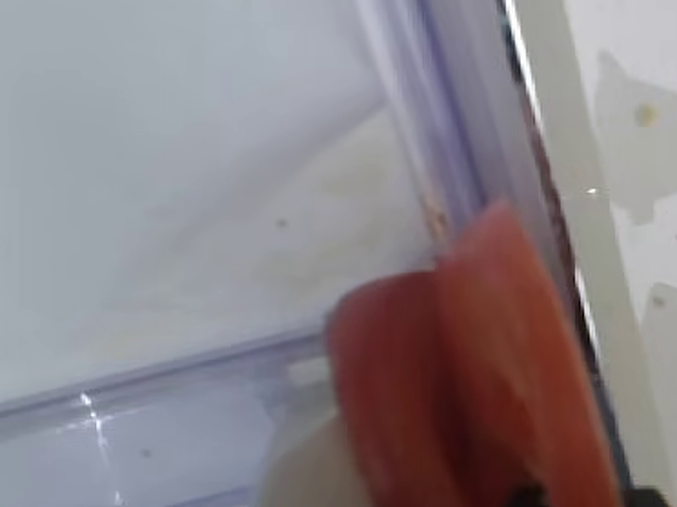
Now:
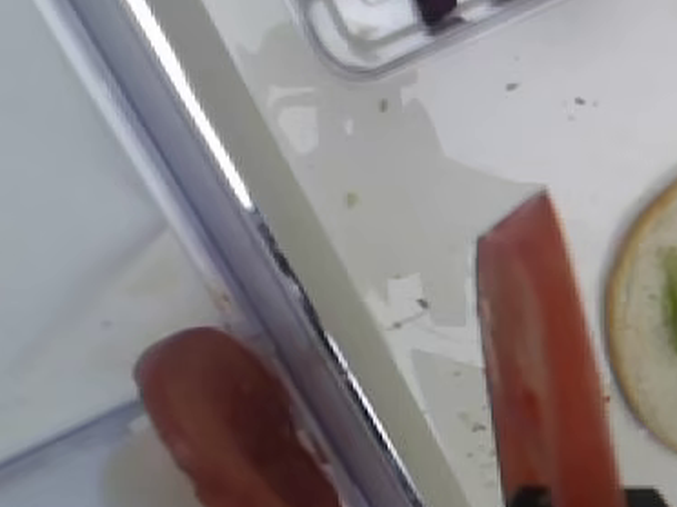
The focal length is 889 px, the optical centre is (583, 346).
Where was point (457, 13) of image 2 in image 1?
out of view
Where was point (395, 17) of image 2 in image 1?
out of view
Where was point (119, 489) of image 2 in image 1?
out of view
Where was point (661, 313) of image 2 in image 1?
out of view
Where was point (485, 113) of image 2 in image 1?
out of view
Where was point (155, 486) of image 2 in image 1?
[326, 506]
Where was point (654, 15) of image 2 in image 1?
out of view
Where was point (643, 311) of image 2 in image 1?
out of view
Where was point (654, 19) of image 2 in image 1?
out of view
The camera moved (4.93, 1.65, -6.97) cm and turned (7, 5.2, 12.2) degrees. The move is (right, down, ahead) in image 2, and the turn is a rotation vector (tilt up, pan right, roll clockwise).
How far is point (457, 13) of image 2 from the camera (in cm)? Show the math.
In image 1: out of view, so can't triangulate
Depth by eye ≈ 22.0 cm
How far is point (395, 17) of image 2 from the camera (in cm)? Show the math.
In image 1: out of view, so can't triangulate
Depth by eye ≈ 21.8 cm
